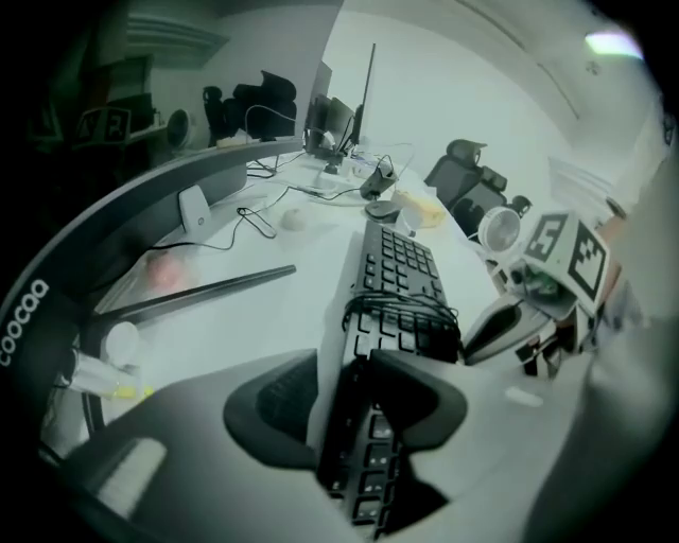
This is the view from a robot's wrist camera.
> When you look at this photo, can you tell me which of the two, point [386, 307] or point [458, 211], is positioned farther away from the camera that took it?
point [458, 211]
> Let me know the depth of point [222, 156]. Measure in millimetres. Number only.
88
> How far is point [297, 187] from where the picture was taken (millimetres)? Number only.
333
